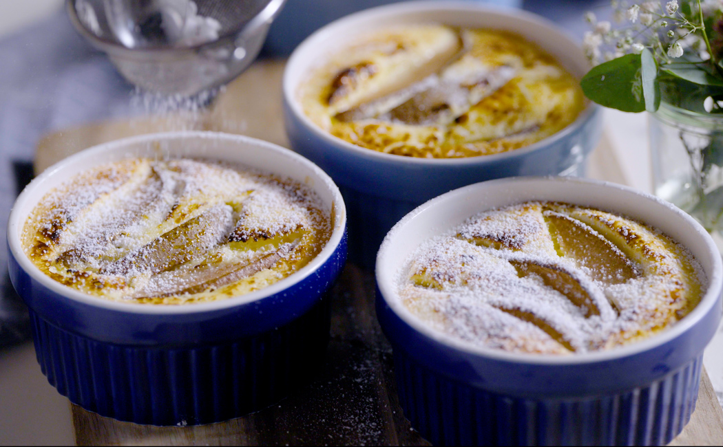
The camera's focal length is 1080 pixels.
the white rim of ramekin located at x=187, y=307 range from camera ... 30cm
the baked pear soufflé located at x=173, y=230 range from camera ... 34cm
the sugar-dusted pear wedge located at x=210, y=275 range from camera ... 33cm
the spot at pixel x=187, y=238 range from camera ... 34cm
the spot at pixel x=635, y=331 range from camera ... 29cm
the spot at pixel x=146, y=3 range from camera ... 40cm
